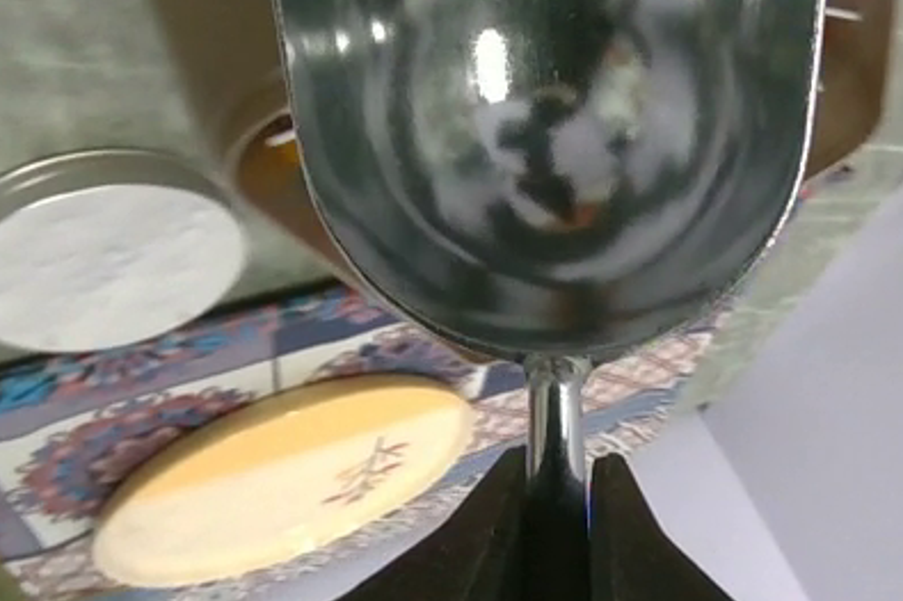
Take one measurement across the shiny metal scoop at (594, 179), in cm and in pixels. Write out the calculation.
Physical span ≈ 6.7 cm
Endpoints: (309, 179), (798, 179)
Span in pixels = 798 - 309 = 489 px
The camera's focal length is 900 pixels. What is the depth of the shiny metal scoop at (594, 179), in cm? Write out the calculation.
Distance = focal length × physical span / span in pixels = 900 × 6.7 / 489 = 12.3 cm
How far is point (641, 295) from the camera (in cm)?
12.5
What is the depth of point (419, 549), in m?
0.091
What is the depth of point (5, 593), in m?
0.451
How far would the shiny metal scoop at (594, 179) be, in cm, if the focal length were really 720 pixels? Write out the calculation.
Distance = focal length × physical span / span in pixels = 720 × 6.7 / 489 = 9.9 cm
